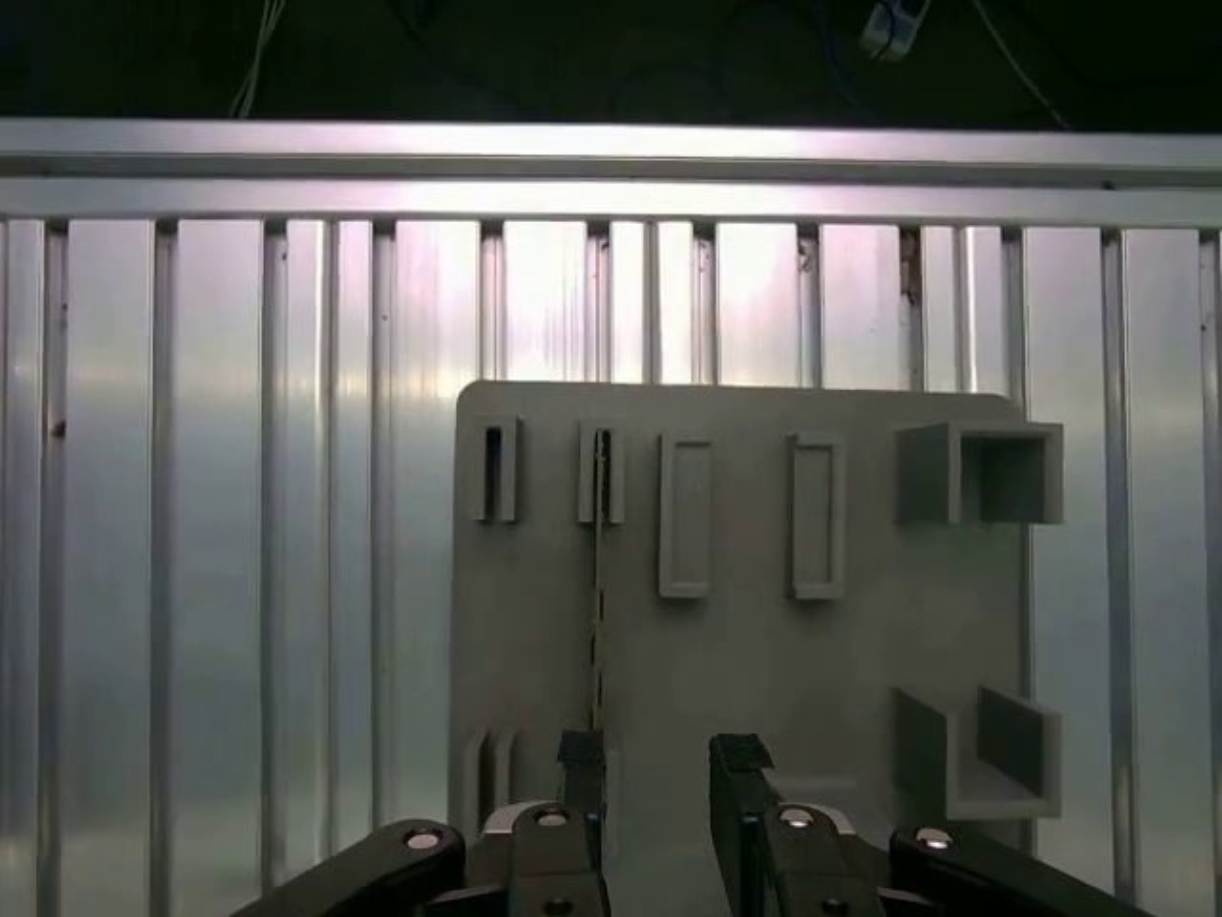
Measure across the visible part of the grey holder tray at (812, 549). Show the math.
Actual size ≈ 20.6 cm
Edges: (453, 646), (1018, 656)
Apparent size = √((1018 − 453)² + (656 − 646)²) = 565 px
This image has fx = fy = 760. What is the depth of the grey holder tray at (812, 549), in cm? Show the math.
Depth = focal length × actual size / apparent size = 760 × 20.6 / 565 = 27.7 cm
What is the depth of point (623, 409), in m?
0.271
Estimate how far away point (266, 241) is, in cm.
28.2
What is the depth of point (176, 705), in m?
0.272
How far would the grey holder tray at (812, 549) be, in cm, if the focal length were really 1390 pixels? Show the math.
Depth = focal length × actual size / apparent size = 1390 × 20.6 / 565 = 50.7 cm
